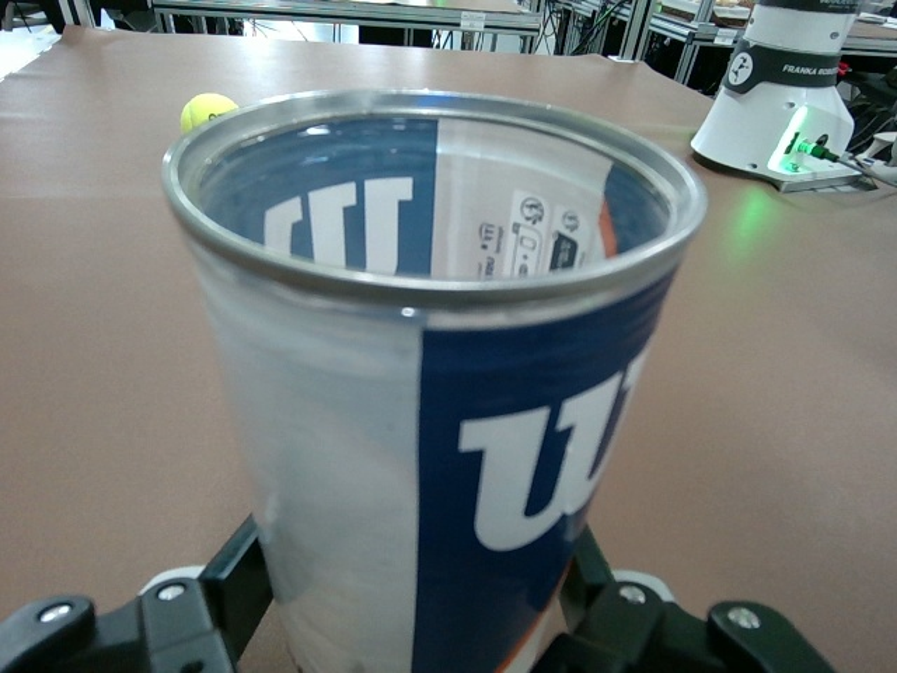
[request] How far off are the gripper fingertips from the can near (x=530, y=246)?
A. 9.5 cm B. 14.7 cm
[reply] A. 9.5 cm
